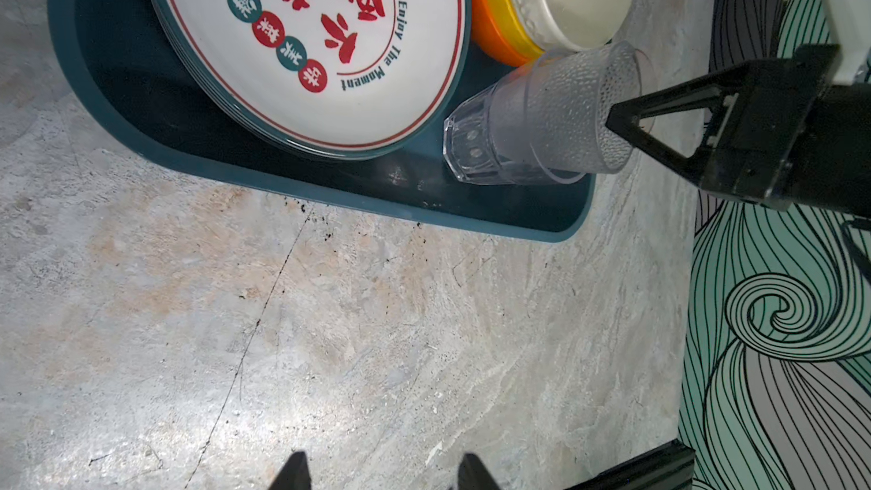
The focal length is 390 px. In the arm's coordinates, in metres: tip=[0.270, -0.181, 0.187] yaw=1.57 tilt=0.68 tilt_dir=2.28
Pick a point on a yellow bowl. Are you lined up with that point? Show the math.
Yellow bowl: at (507, 11)
Where the gripper would land, going straight down: (230, 322)
Offset right in the image ≈ 0.165 m
Offset up in the image ≈ 0.192 m
Image right, in the arm's axes = (cos(yaw), sin(yaw)) = (cos(1.57), sin(1.57)) = (0.001, 1.000)
Image up, in the arm's axes = (-sin(yaw), cos(yaw)) = (-1.000, 0.001)
Move = offset right × image right + offset up × image up = 0.165 × (0.001, 1.000) + 0.192 × (-1.000, 0.001) = (-0.192, 0.165) m
Goal = tip + move = (0.270, -0.181) + (-0.192, 0.165) = (0.078, -0.016) m
Length of the move = √((-0.192)² + 0.165²) = 0.253 m
Lined up (within 0.02 m)? 0.253 ≥ 0.02, so no
